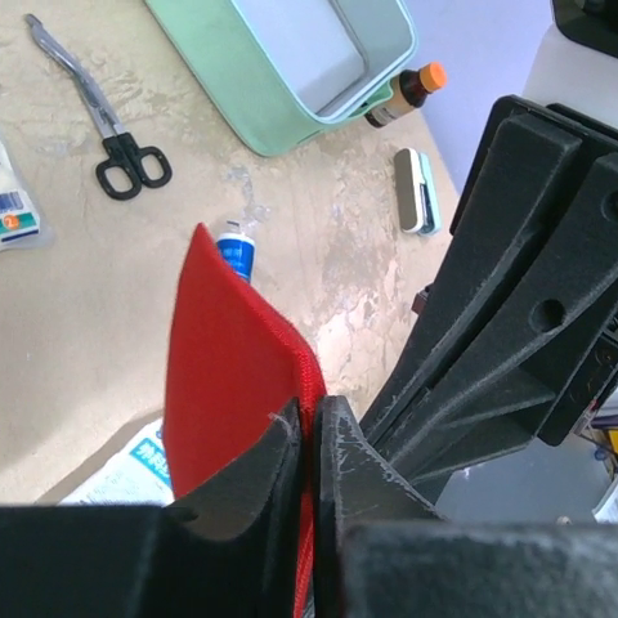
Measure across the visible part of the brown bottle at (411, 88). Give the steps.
Physical size ≈ 10.4 cm
Edge pixels: (367, 120), (441, 67)
Apparent size = √((441 − 367)² + (120 − 67)²) = 91 px
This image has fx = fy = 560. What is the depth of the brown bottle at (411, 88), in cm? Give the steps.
Distance from the camera = focal length × physical size / apparent size = 560 × 10.4 / 91 = 64.0 cm
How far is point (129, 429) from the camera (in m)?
0.399
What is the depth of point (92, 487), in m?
0.357
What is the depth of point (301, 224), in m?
0.558
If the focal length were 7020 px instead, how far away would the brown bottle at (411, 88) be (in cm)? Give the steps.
Distance from the camera = focal length × physical size / apparent size = 7020 × 10.4 / 91 = 802.3 cm
